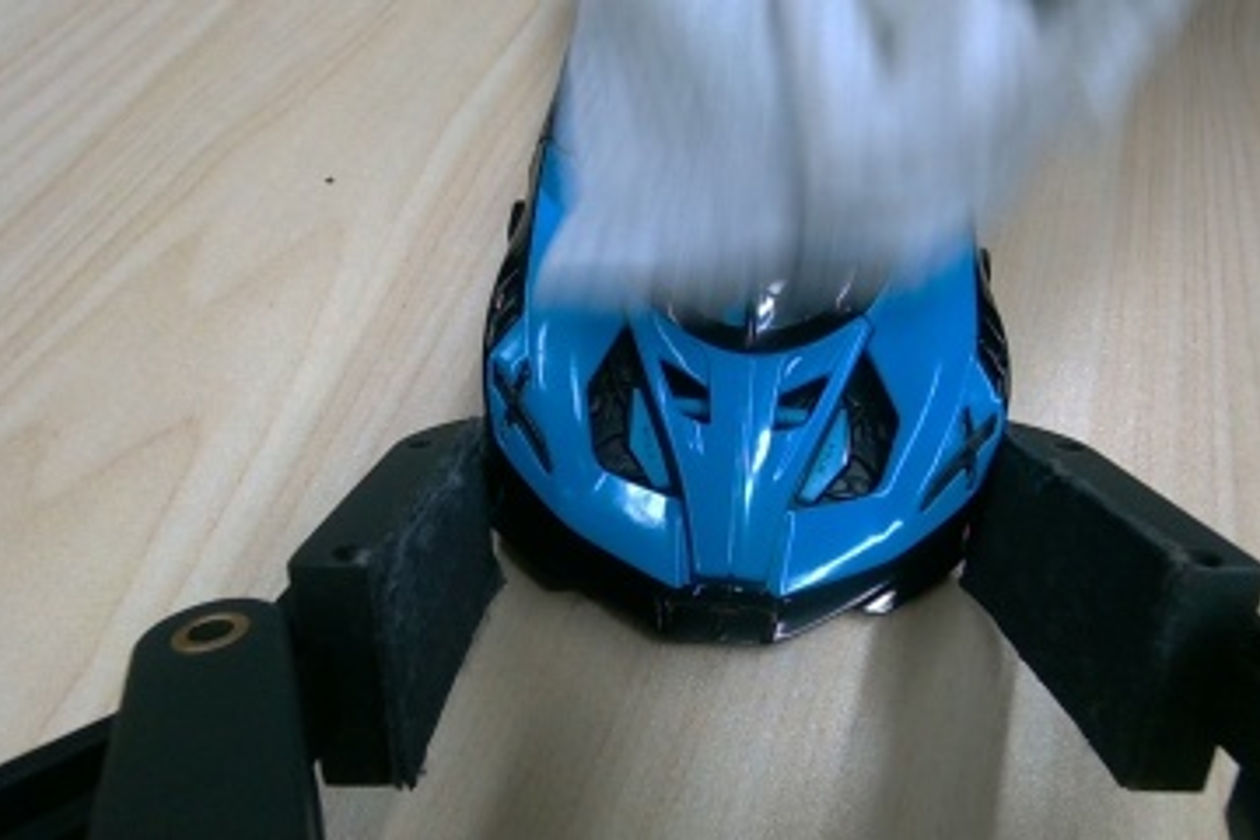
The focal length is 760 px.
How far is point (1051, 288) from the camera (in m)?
0.13
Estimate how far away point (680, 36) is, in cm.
8.3
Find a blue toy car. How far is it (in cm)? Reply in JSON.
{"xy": [743, 449], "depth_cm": 8.1}
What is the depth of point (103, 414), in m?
0.12
